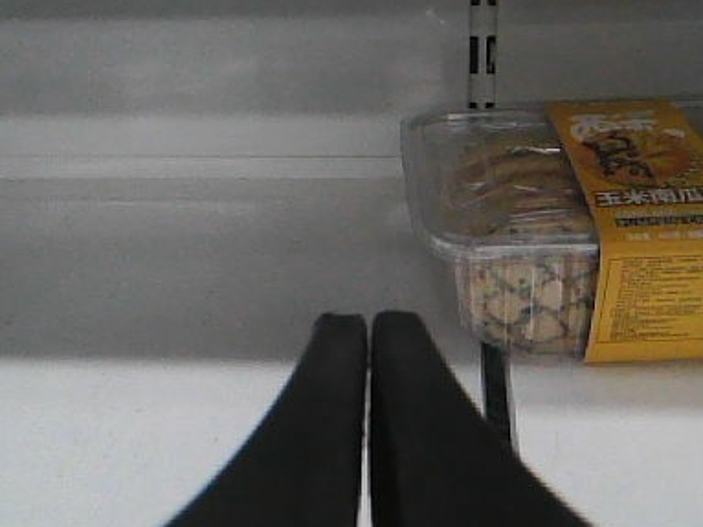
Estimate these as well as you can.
<question>Fingertips: closer than 50 centimeters to the yellow label near [680, 228]?</question>
<answer>Yes</answer>
